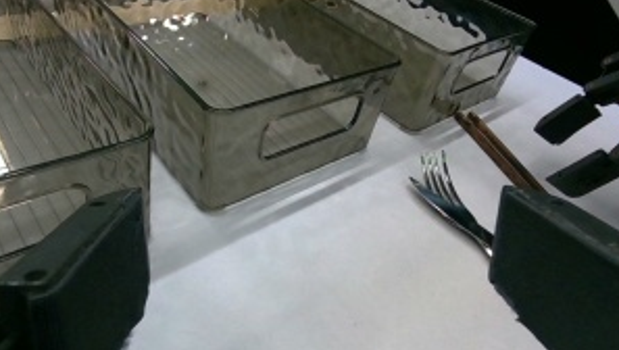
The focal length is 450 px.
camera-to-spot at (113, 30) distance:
0.287 m.
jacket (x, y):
Not visible.
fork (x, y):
(453, 205)
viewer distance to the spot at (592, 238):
0.075 m.
